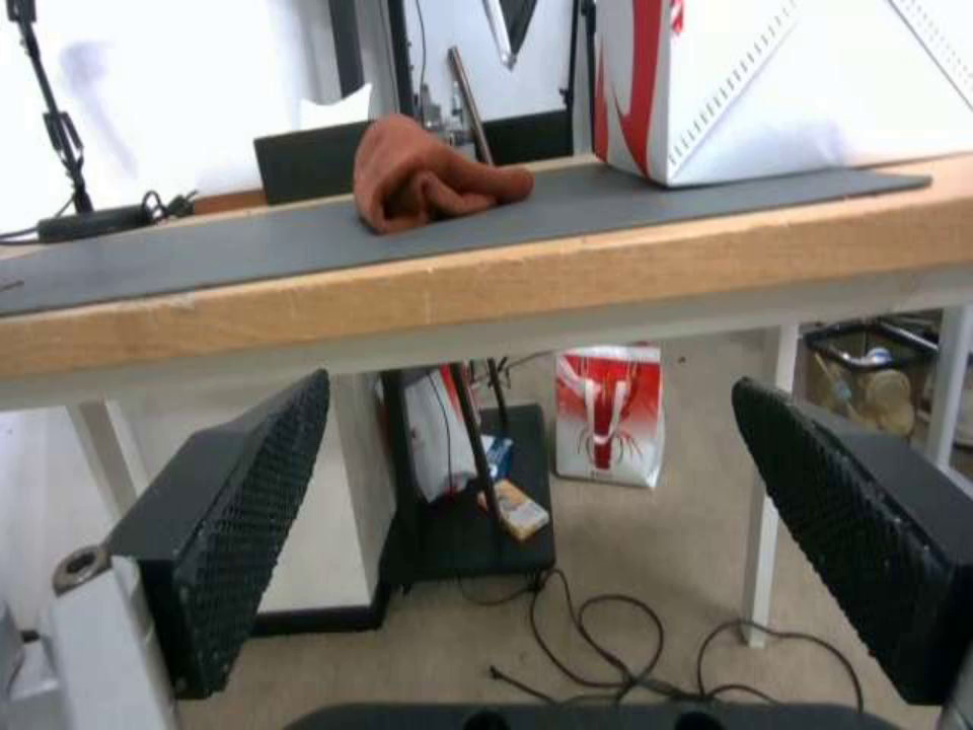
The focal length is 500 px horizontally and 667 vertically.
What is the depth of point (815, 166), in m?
0.344
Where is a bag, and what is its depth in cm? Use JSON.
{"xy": [609, 386], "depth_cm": 136.4}
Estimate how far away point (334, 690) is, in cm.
101.8
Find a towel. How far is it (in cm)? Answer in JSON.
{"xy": [414, 180], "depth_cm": 34.5}
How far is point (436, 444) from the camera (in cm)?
124.3
